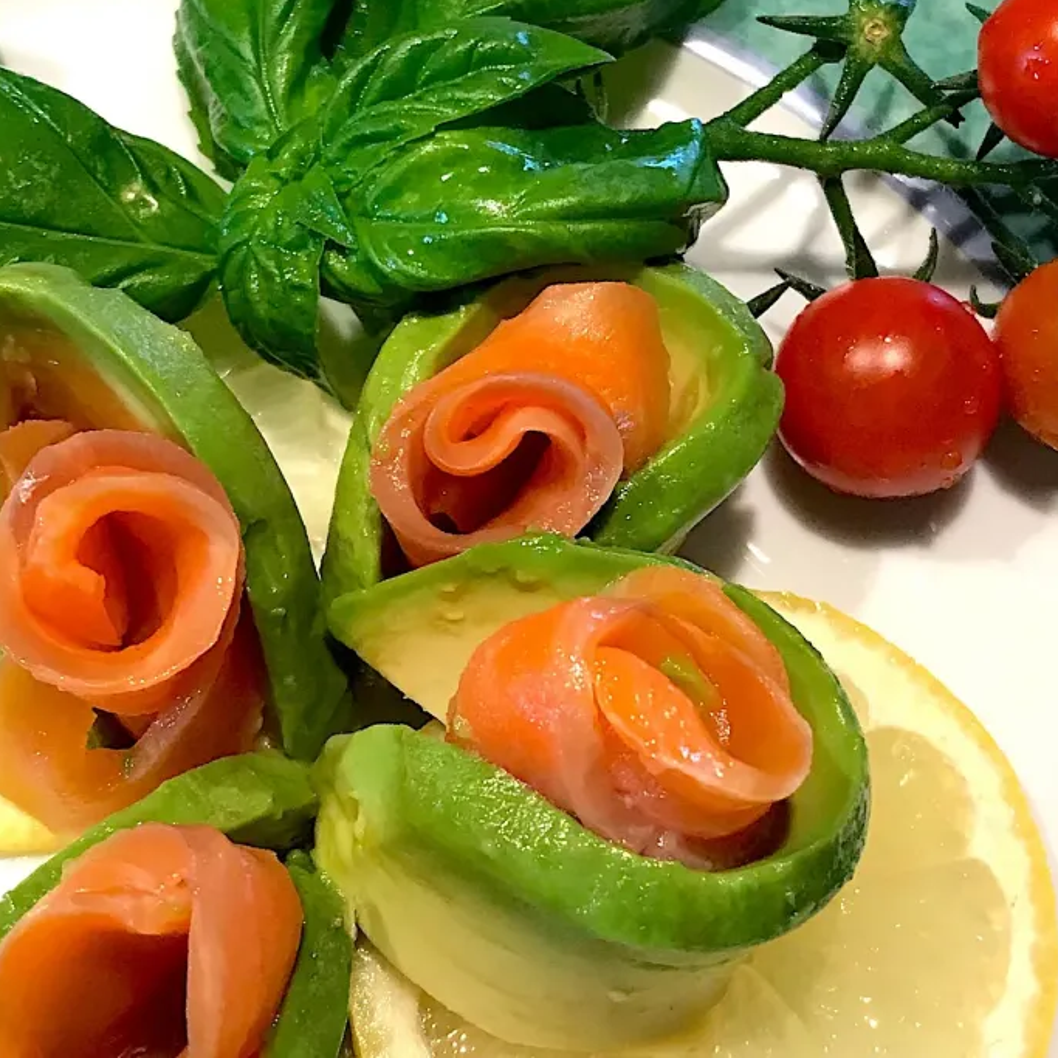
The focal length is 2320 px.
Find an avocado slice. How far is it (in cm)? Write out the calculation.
Position in the image: (533, 860)
Edges: (333, 628), (756, 944)
Size in pixels = √((756 − 333)² + (944 − 628)²) = 528 px
True size ≈ 5.0 cm
Depth = focal length × true size ÷ size in pixels = 2320 × 5.0 ÷ 528 = 22.0 cm
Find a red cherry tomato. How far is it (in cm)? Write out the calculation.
Position in the image: (888, 388)
Edges: (784, 397), (999, 378)
Size in pixels = √((999 − 784)² + (397 − 378)²) = 216 px
True size ≈ 2.5 cm
Depth = focal length × true size ÷ size in pixels = 2320 × 2.5 ÷ 216 = 26.9 cm
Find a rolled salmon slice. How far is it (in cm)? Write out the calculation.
Position in the image: (110, 625)
Edges: (107, 814), (116, 432)
Size in pixels = √((116 − 107)² + (814 − 432)²) = 382 px
True size ≈ 3.9 cm
Depth = focal length × true size ÷ size in pixels = 2320 × 3.9 ÷ 382 = 23.7 cm
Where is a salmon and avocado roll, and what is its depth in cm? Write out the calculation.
Position in the image: (112, 544)
Edges: (0, 270), (200, 762)
Size in pixels = √((200 − 0)² + (762 − 270)²) = 531 px
True size ≈ 5.5 cm
Depth = focal length × true size ÷ size in pixels = 2320 × 5.5 ÷ 531 = 24.0 cm
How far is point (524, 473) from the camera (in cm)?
25.4
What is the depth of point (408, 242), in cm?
25.5
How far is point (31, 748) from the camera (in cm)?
24.7
